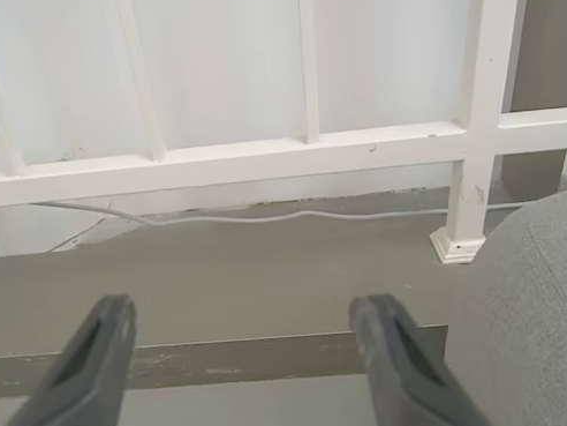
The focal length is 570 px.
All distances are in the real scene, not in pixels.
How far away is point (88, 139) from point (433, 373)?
3.104 feet

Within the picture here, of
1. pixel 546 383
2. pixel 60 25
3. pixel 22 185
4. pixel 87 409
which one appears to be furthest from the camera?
pixel 60 25

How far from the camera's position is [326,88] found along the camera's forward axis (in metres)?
0.95

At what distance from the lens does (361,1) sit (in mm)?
894

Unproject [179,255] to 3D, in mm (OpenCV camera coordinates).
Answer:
(-163, 67, 871)

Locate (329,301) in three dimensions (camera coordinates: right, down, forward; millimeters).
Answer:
(60, 118, 745)

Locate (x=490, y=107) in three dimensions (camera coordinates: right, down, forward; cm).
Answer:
(24.4, -12.3, 70.9)

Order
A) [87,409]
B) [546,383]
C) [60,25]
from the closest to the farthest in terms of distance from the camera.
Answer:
[87,409]
[546,383]
[60,25]

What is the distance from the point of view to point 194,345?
2.273 feet

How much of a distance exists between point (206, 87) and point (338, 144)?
31.8 centimetres

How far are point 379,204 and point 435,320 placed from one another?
0.997ft

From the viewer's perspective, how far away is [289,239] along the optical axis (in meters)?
0.89

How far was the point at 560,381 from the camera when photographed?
0.33 metres

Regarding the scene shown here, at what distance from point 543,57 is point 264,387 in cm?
66.0

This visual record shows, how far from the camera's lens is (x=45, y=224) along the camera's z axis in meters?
0.98

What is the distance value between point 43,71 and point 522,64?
0.76 meters

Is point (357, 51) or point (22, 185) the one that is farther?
point (357, 51)

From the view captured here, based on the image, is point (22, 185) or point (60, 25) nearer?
point (22, 185)

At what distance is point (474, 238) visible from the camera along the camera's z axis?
80.0 centimetres

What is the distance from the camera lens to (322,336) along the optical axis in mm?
691

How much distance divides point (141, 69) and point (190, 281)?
1.003 ft

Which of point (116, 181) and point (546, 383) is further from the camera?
point (116, 181)

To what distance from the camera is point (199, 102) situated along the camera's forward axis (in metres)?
0.95
